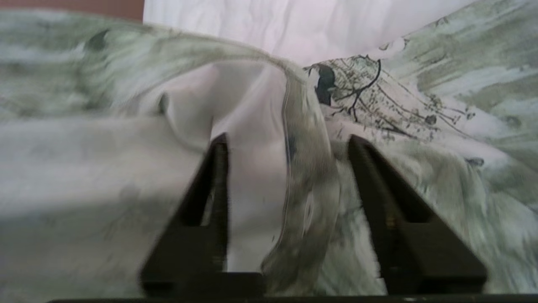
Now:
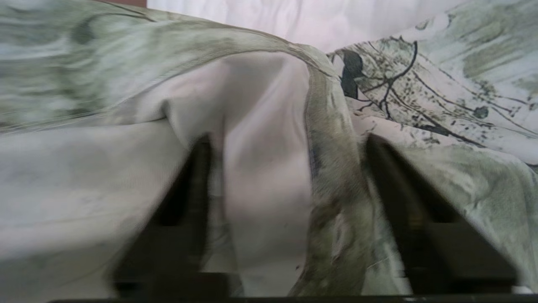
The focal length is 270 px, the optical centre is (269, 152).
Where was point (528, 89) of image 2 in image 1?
[466, 102]
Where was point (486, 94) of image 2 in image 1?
[434, 105]
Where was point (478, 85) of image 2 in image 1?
[429, 98]
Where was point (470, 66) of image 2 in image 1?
[422, 82]
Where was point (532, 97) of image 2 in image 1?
[468, 109]
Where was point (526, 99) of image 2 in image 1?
[464, 110]
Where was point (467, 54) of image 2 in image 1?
[420, 72]
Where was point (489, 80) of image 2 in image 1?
[436, 94]
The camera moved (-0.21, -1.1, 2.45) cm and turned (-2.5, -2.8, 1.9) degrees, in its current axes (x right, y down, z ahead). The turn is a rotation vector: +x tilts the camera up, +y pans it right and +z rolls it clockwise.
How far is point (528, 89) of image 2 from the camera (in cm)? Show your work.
In image 1: (466, 102)
Lens distortion: too large to triangulate
Estimated depth ≈ 14.0 cm
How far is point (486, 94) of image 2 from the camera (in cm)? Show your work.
In image 1: (434, 105)
Lens distortion: small
Corrected for the turn = (434, 105) rotated by (2.5, 2.8, -1.9) degrees = (452, 85)
Shift in x = 452 − 486 = -34 px
Pixels from centre = 452 − 269 = 183 px
Depth = (focal length × move right − pixels from centre × move ahead) / shift = (270 × (-0.21) − 183 × 2.45) / (-34) = (-56.7 − 448.35) / (-34) = -505.05 / (-34) = 14.9 cm
